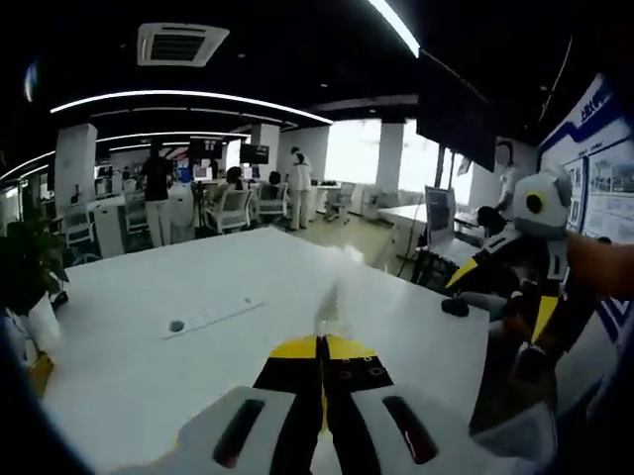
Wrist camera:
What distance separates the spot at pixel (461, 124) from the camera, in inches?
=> Roughly 23.6 in
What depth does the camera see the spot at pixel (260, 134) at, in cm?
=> Roughly 605.6 cm
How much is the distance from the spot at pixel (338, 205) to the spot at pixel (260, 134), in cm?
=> Roughly 379.8 cm
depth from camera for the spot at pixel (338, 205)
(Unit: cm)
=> Roughly 474.6 cm
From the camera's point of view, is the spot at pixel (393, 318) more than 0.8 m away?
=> No
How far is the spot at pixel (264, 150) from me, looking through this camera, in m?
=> Roughly 3.513 m
